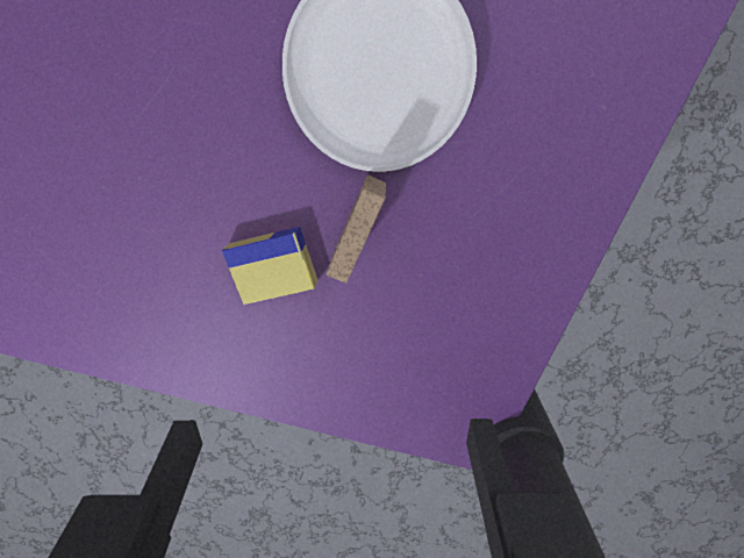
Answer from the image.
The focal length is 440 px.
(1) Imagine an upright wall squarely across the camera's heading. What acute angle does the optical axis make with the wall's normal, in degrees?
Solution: About 67°
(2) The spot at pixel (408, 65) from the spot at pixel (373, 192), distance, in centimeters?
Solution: About 10.9 centimeters
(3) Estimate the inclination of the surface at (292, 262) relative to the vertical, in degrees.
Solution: About 90°
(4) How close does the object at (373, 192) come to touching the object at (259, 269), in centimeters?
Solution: About 2.5 centimeters
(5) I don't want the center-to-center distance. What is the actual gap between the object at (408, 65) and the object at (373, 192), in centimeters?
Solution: About 0.6 centimeters
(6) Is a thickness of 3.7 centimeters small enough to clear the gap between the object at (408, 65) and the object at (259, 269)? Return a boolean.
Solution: True
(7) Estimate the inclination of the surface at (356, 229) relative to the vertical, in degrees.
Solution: About 90°
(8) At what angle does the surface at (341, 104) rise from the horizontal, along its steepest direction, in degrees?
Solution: About 0°
